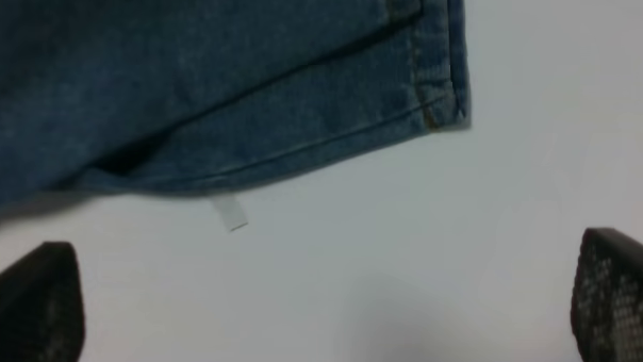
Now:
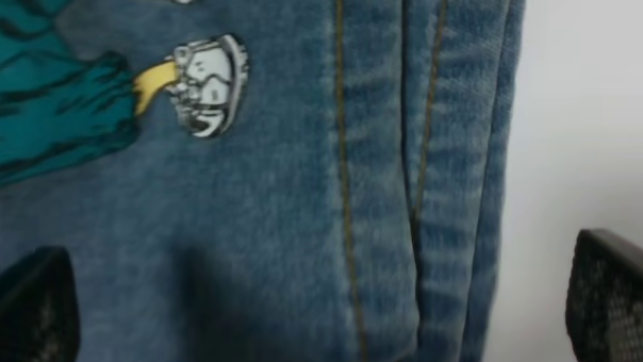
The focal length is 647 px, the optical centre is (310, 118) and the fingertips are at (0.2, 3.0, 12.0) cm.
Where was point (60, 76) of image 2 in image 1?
out of view
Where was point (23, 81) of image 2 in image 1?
out of view
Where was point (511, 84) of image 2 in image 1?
out of view
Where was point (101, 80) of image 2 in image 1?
out of view
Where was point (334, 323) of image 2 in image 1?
out of view
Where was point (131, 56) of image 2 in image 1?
out of view
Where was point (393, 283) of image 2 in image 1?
out of view
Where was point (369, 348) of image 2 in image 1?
[392, 1]
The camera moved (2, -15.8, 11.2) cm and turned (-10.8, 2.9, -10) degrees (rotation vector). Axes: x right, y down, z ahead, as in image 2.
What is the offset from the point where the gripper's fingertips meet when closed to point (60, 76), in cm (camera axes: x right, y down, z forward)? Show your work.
Match in image 1: out of view, so can't triangulate
Estimated depth ≈ 14.8 cm
Right of the camera = (x - centre x) × depth / focal length = (60 - 310) × 14.8 / 647 = -5.7 cm
Down from the camera = (y - centre y) × depth / focal length = (76 - 118) × 14.8 / 647 = -1.0 cm
Offset = (right, down, depth) - fingertips = (-5.7, -1.0, 14.8) - (0.2, 3.0, 12.0) = (-5.9, -4.0, 2.8) cm
If I closed now, would that point be between the fingertips? no
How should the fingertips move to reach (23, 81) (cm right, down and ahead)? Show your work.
Match in image 1: out of view, so can't triangulate
Estimated depth ≈ 14.4 cm
Right of the camera = (x - centre x) × depth / focal length = (23 - 310) × 14.4 / 647 = -6.4 cm
Down from the camera = (y - centre y) × depth / focal length = (81 - 118) × 14.4 / 647 = -0.8 cm
Offset = (right, down, depth) - fingertips = (-6.4, -0.8, 14.4) - (0.2, 3.0, 12.0) = (-6.6, -3.8, 2.4) cm
If I closed now, would that point be between the fingertips? no
